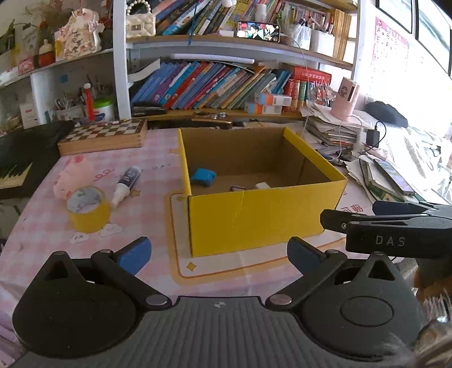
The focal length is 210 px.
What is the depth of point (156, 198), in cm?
40.8
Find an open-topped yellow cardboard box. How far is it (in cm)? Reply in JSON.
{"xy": [262, 218], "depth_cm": 27.7}
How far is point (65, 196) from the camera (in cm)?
35.1
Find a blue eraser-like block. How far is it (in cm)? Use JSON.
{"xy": [203, 176], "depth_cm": 43.2}
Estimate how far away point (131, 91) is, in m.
0.687
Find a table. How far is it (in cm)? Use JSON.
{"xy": [42, 241], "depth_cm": 28.4}
